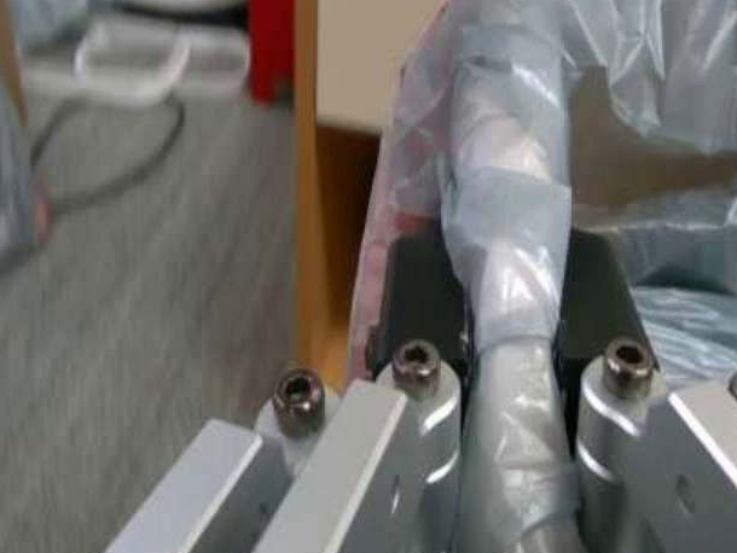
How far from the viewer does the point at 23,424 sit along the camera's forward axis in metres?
0.560

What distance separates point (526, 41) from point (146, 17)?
100.8 cm

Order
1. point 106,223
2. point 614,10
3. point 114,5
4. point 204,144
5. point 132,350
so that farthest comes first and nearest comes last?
point 114,5, point 204,144, point 106,223, point 132,350, point 614,10

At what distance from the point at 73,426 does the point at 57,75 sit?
510mm

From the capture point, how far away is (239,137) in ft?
2.832

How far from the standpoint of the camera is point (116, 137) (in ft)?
2.758

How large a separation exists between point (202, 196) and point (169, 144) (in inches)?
4.23

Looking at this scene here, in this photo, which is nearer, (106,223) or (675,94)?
(675,94)

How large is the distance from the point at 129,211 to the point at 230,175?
0.127m

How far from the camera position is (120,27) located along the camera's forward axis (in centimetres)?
98.7

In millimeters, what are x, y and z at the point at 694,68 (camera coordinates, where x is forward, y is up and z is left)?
(122, 35, -73)

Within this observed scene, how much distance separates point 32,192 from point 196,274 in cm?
19.2

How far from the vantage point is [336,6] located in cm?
31.6

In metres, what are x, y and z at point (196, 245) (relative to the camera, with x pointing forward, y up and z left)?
(0.718, 0.029, 0.199)

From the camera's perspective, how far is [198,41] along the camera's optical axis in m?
1.004

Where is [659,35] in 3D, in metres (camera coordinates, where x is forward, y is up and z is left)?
(0.120, 0.040, -0.064)

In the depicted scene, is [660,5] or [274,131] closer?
[660,5]

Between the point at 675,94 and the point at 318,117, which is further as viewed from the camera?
the point at 318,117

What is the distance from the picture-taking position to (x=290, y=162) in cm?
83.6

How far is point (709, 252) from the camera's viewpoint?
14.1 cm

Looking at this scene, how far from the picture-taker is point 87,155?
0.808 metres

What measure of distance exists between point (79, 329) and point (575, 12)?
0.618 metres

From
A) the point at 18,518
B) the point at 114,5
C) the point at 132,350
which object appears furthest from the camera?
the point at 114,5
